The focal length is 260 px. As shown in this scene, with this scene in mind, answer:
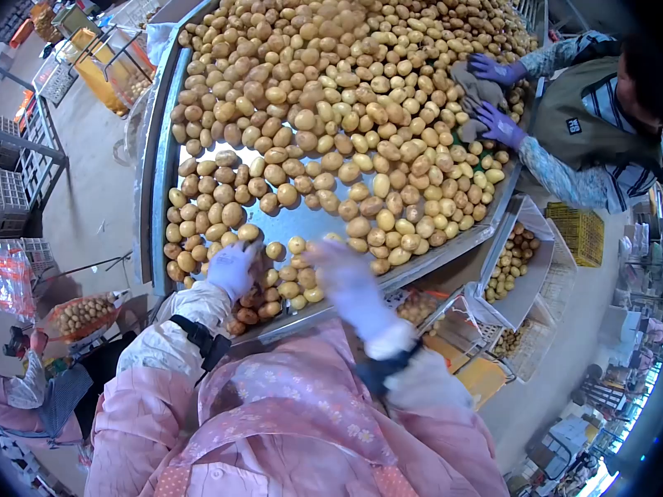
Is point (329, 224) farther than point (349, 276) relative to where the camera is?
Yes

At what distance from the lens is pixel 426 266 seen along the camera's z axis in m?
0.52

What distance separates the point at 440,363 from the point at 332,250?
0.26 metres

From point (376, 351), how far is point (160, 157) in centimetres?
60.0

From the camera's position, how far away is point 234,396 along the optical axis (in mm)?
357

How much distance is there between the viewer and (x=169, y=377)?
259mm

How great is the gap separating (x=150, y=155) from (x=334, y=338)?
2.088 ft

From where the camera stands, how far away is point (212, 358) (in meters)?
0.35

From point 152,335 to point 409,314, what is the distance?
898mm

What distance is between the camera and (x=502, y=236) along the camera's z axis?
0.71m

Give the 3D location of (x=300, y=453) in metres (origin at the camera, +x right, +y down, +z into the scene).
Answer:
(-0.028, 0.209, 0.195)

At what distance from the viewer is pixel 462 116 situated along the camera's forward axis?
0.51 metres

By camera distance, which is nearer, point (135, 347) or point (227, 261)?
point (135, 347)

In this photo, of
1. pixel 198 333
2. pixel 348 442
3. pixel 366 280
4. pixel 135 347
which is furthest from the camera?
pixel 366 280

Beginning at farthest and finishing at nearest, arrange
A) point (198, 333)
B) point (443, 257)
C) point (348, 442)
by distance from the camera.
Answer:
point (443, 257)
point (198, 333)
point (348, 442)

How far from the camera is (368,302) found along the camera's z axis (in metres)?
0.40

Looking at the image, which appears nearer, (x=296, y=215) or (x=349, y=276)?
(x=349, y=276)

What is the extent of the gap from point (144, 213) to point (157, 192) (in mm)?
57

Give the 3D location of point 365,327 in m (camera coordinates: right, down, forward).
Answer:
(0.055, 0.126, 0.396)

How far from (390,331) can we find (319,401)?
15.5 cm

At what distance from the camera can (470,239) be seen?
1.696 feet

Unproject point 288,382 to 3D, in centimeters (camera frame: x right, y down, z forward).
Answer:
(-6.1, 20.0, 33.8)

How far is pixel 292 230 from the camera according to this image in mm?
551
